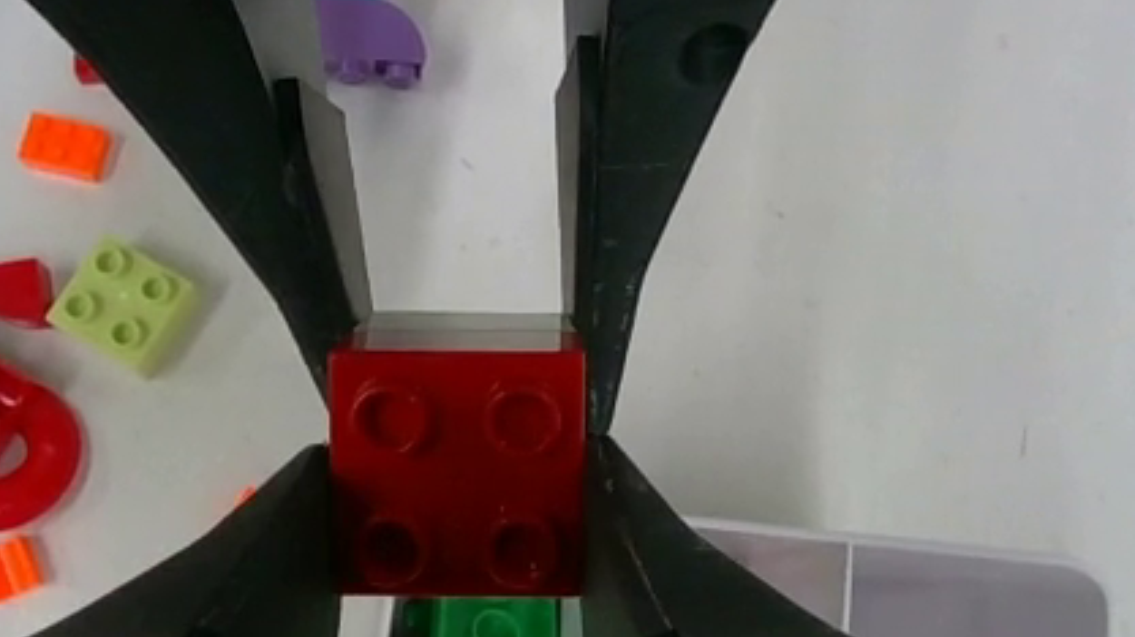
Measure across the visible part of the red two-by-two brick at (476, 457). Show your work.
Actual span ≈ 3.1 cm
Endpoints: (330, 457), (583, 457)
Span in pixels = 583 - 330 = 253 px
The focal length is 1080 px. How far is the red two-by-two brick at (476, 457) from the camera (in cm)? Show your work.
Distance from the camera = focal length · actual span / span in pixels = 1080 · 3.1 / 253 = 13.2 cm
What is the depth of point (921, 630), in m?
0.28
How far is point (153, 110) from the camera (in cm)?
12.2
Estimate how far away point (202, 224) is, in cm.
34.9
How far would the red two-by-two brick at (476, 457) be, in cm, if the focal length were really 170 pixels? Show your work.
Distance from the camera = focal length · actual span / span in pixels = 170 · 3.1 / 253 = 2.1 cm
